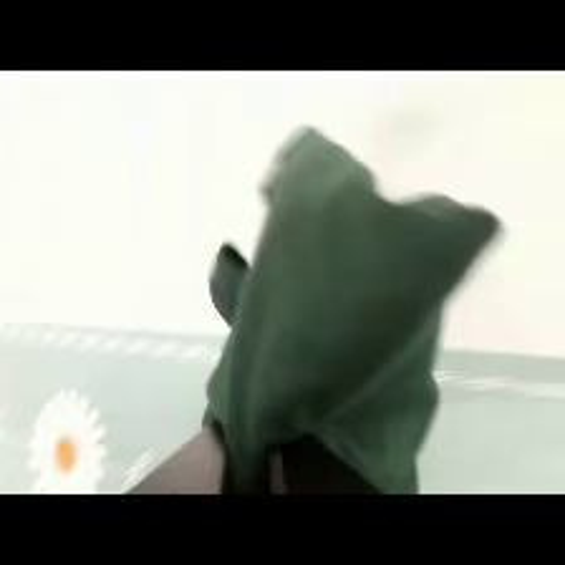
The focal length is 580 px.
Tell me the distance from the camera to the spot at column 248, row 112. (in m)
0.450
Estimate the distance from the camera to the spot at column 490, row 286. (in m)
0.344
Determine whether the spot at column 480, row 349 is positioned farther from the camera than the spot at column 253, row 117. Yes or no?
No
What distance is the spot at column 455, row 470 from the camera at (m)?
0.358
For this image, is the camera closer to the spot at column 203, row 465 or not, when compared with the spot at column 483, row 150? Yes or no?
Yes
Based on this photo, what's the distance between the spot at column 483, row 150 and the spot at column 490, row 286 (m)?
0.081
